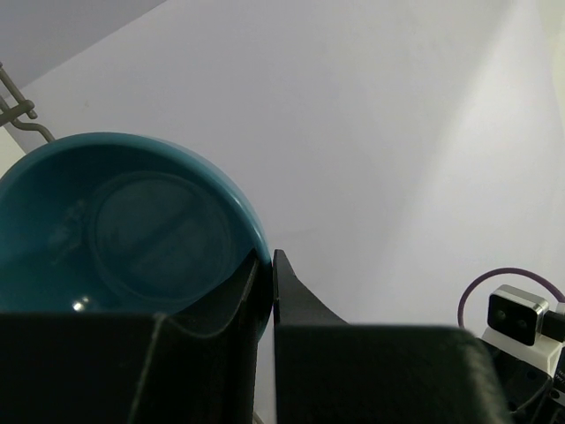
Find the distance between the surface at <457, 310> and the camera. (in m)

The depth is 0.744 m.

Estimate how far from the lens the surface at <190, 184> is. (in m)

0.153 m or so.

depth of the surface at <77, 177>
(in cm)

About 14.0 cm.

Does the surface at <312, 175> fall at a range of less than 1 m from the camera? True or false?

true

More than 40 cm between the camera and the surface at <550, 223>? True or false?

true

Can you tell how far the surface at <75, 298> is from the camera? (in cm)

15.8 cm.

